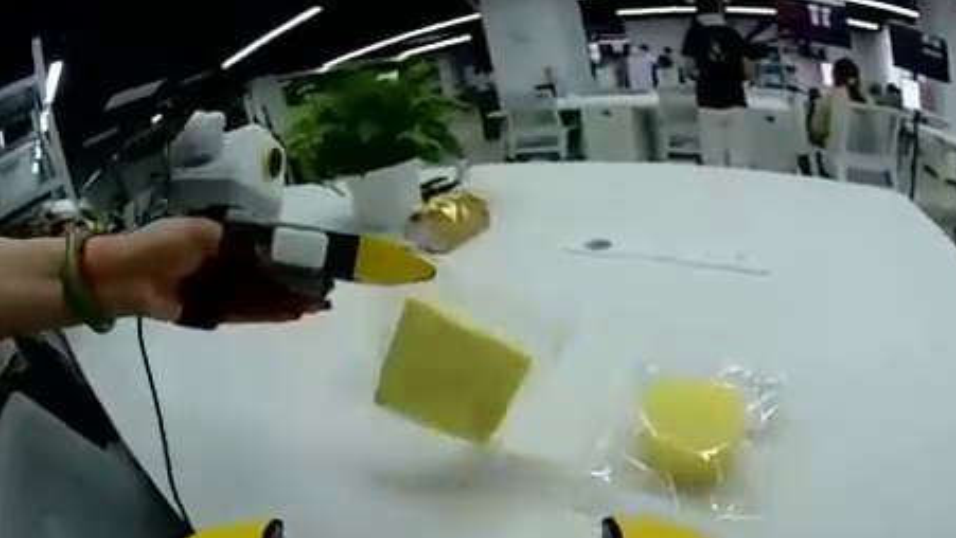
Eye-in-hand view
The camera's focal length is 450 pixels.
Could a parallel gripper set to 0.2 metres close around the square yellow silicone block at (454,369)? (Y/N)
Y

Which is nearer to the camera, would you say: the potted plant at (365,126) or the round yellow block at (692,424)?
The round yellow block sits closer.

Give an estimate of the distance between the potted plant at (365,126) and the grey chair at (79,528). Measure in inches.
Just about 27.9 inches.

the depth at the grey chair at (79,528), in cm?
It's about 23.7 centimetres away.

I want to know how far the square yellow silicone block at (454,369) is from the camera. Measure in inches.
11.0 inches or so.

